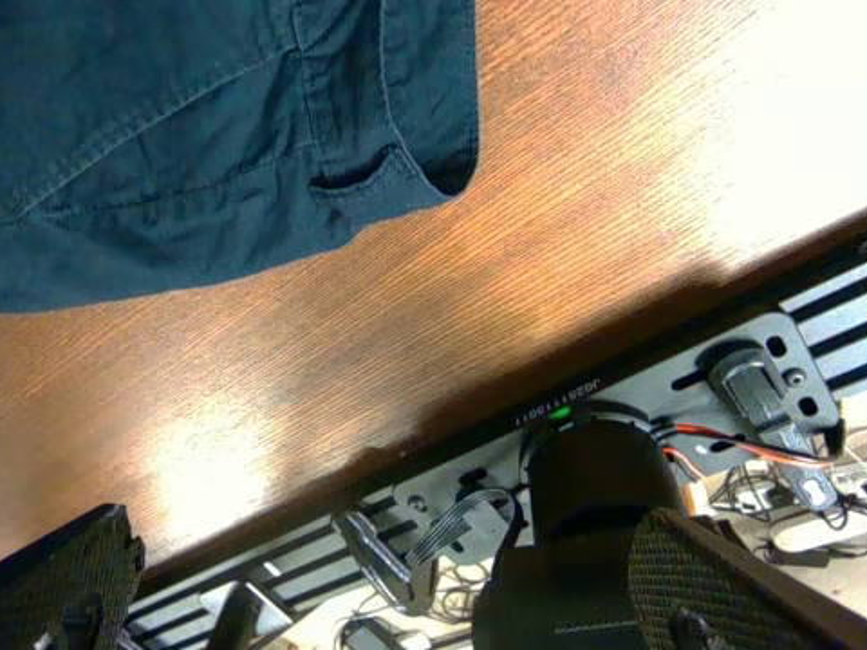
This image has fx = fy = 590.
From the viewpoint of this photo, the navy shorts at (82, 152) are 267 mm away.
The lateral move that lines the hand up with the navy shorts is 139 mm left.
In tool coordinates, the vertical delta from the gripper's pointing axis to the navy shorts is 31 mm up.
